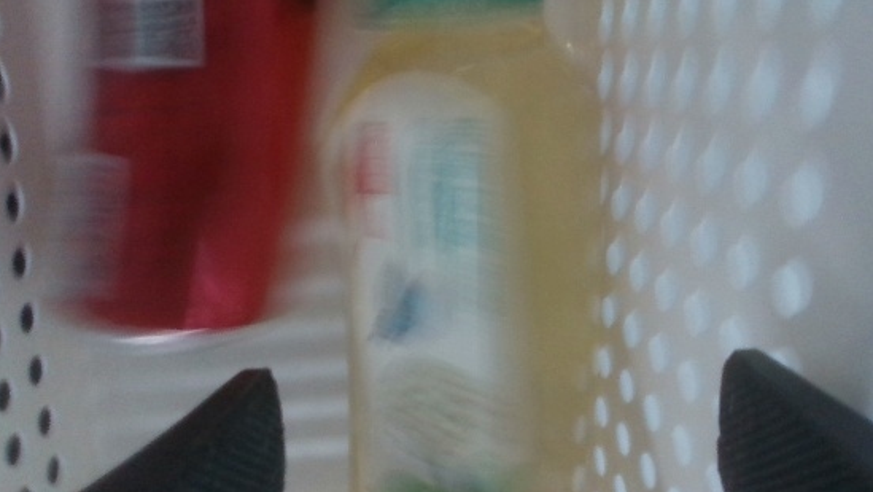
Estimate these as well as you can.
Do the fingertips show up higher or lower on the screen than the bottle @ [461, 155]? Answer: Lower.
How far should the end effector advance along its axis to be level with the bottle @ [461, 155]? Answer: Roughly 0.087 meters.
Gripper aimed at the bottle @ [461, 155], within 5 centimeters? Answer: Yep.
